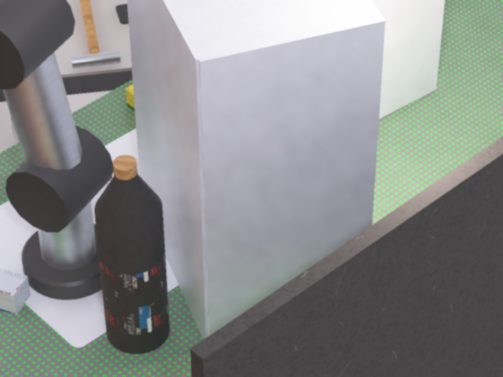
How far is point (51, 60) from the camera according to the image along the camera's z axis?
2.024 m

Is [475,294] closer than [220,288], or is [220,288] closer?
[475,294]

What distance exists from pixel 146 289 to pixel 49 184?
0.189m

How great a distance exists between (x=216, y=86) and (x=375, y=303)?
31.8cm

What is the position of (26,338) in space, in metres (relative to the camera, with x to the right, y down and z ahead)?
(-0.310, 0.207, 2.174)

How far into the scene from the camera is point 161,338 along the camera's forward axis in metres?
2.154

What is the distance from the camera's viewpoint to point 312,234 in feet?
6.834

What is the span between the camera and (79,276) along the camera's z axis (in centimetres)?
221.4

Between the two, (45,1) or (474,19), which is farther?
(474,19)

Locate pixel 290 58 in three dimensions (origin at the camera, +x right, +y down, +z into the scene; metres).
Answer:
(0.046, -0.154, 1.870)

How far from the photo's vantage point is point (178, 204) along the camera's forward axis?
2.120 meters

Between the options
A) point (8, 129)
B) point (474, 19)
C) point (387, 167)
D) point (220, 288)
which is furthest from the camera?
point (8, 129)

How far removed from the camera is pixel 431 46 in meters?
2.493

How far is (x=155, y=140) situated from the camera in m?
2.165

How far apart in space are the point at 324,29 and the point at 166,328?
0.519 m

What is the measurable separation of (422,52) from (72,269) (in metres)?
0.670

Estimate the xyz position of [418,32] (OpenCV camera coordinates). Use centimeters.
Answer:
(25.9, -24.2, 245.1)

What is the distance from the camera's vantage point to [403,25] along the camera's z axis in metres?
2.417

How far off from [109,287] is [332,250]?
11.85 inches

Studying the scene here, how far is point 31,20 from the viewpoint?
1.970 meters

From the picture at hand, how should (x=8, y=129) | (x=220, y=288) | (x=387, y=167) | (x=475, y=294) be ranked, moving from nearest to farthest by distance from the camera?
1. (x=475, y=294)
2. (x=220, y=288)
3. (x=387, y=167)
4. (x=8, y=129)

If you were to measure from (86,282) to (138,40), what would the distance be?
35.3cm

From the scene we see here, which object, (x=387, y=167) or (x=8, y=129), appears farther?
(x=8, y=129)
